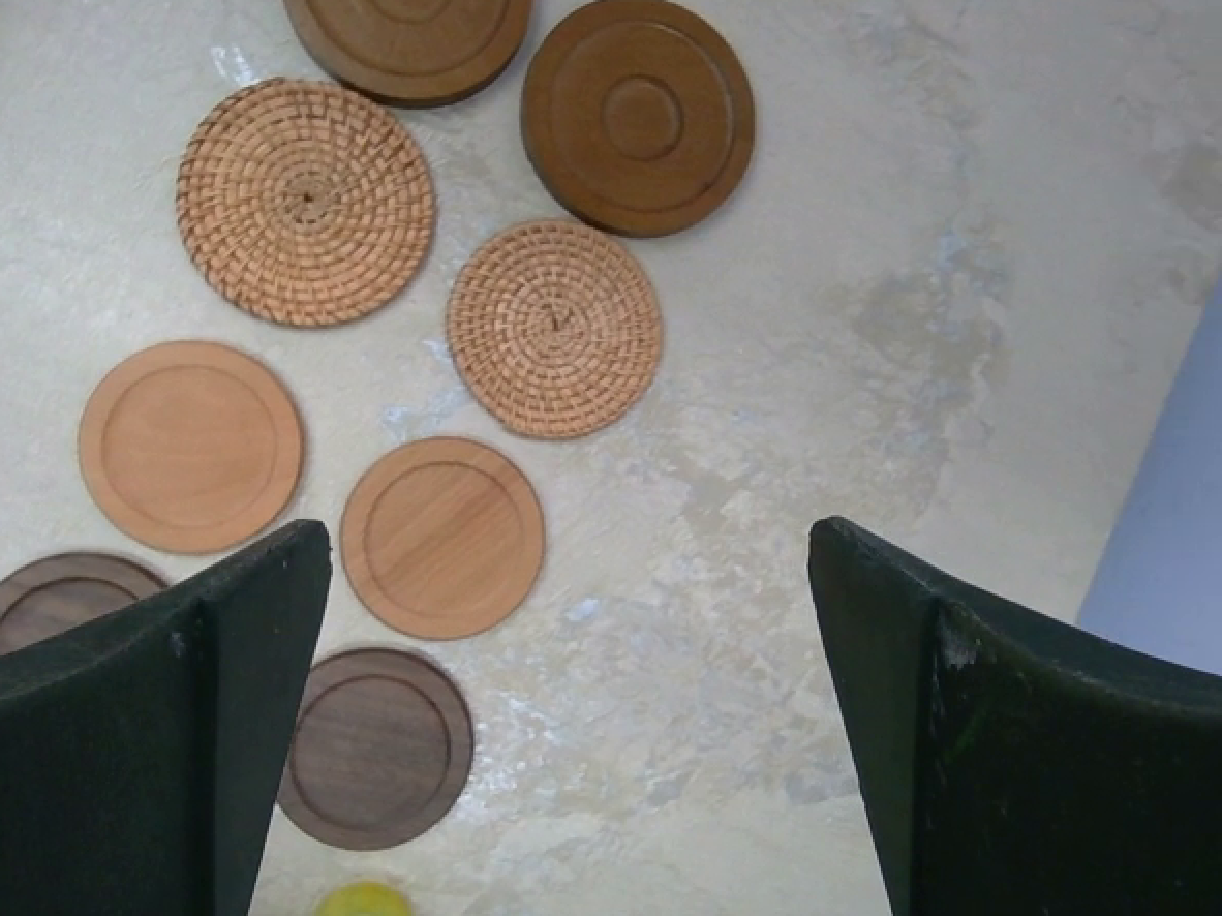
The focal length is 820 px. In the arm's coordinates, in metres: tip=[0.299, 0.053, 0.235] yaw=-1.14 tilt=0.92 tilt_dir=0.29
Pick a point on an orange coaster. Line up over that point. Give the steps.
Orange coaster: at (191, 437)
Going straight down, the gripper lands at: (486, 491)
Error right in the image ≈ -0.125 m
Error up in the image ≈ 0.025 m
Image right, in the arm's axes = (cos(yaw), sin(yaw)) = (cos(-1.14), sin(-1.14)) = (0.418, -0.909)
Image up, in the arm's axes = (-sin(yaw), cos(yaw)) = (0.909, 0.418)
Move = error right * image right + error up * image up = -0.125 * (0.418, -0.909) + 0.025 * (0.909, 0.418) = (-0.030, 0.124) m
New position = tip + move = (0.299, 0.053) + (-0.030, 0.124) = (0.269, 0.177) m
Distance to move = sqrt((-0.030)^2 + 0.124^2) = 0.128 m
Lined up already (within 0.02 m)? 0.128 >= 0.02, so no
